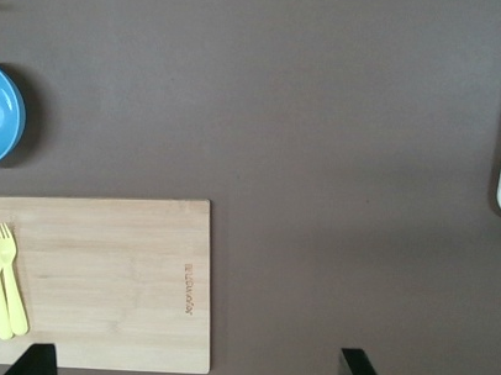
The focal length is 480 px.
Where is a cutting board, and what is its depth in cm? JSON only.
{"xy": [114, 271], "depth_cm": 63.3}
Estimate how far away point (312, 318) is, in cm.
64.0
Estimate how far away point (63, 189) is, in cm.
63.0
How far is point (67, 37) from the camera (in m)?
0.598
